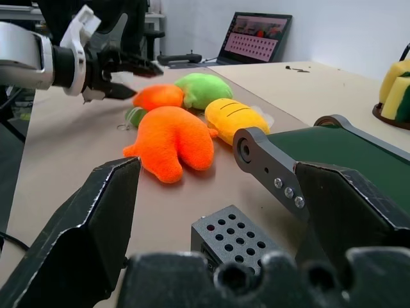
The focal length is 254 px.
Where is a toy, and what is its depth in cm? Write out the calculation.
Location: (158, 96)
Edges: (132, 100), (184, 94)
Size in pixels = √((184 - 132)² + (100 - 94)²) = 52 px
Actual size ≈ 8.1 cm
Depth = focal length × actual size / size in pixels = 254 × 8.1 / 52 = 39.6 cm
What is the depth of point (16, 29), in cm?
27.3
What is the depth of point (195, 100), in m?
0.407
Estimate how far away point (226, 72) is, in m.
0.692
